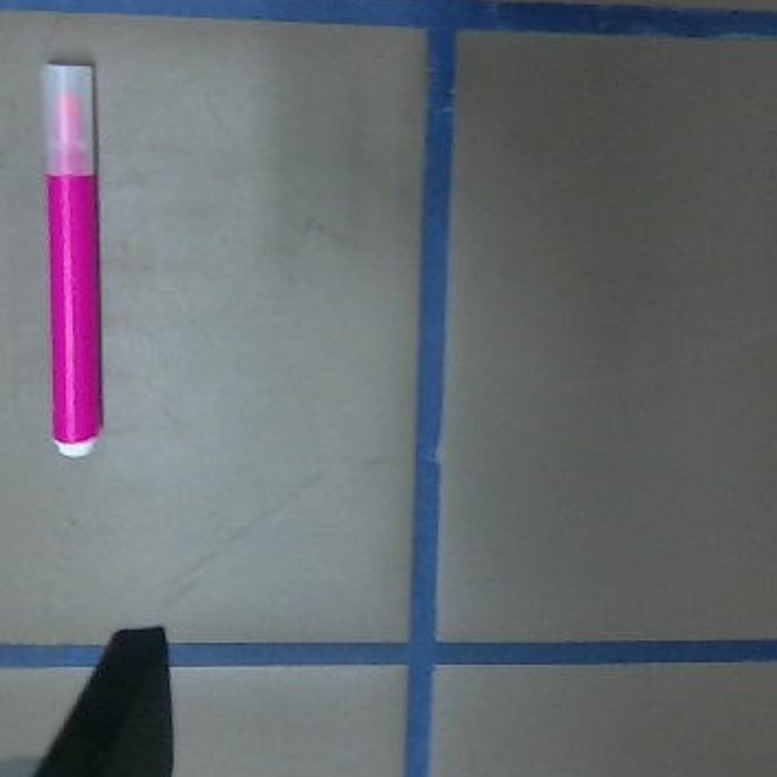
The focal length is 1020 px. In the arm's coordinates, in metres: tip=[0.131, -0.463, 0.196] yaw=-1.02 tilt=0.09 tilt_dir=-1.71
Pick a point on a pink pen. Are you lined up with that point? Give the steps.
Pink pen: at (73, 252)
Where the gripper would land: (391, 339)
Offset right in the image ≈ -0.108 m
Offset up in the image ≈ 0.037 m
Image right, in the arm's axes = (cos(yaw), sin(yaw)) = (cos(-1.02), sin(-1.02)) = (0.523, -0.852)
Image up, in the arm's axes = (-sin(yaw), cos(yaw)) = (0.852, 0.523)
Move = offset right * image right + offset up * image up = -0.108 * (0.523, -0.852) + 0.037 * (0.852, 0.523) = (-0.025, 0.111) m
New position = tip + move = (0.131, -0.463) + (-0.025, 0.111) = (0.106, -0.352) m
Length of the move = sqrt((-0.025)^2 + 0.111^2) = 0.114 m
Lined up (within 0.02 m)? 0.114 >= 0.02, so no
